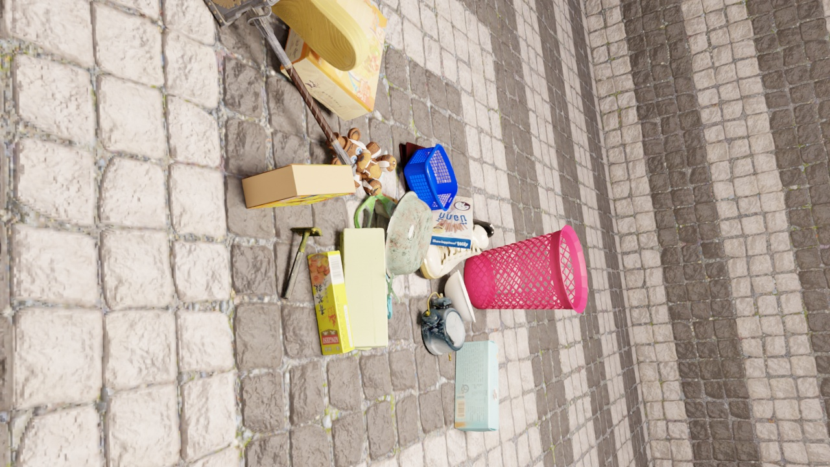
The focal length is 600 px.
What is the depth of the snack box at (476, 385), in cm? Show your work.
Opposite edges: (476, 341), (476, 431)
True span ≈ 18.0 cm
Apparent span = 431 − 341 = 90 px
Distance from the camera = focal length × true span / apparent span = 600 × 18.0 / 90 = 120.0 cm
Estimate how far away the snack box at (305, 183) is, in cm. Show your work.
Opposite edges: (242, 189), (353, 179)
True span ≈ 15.2 cm
Apparent span = √((353 − 242)² + (189 − 179)²) = 111 px
Distance from the camera = focal length × true span / apparent span = 600 × 15.2 / 111 = 82.2 cm
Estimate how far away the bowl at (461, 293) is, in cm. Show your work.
Opposite edges: (455, 271), (471, 322)
True span ≈ 10.7 cm
Apparent span = √((471 − 455)² + (322 − 271)²) = 53 px
Distance from the camera = focal length × true span / apparent span = 600 × 10.7 / 53 = 121.1 cm
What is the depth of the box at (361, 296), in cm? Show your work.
Opposite edges: (361, 228), (367, 349)
True span ≈ 18.9 cm
Apparent span = √((367 − 361)² + (349 − 228)²) = 121 px
Distance from the camera = focal length × true span / apparent span = 600 × 18.9 / 121 = 93.7 cm
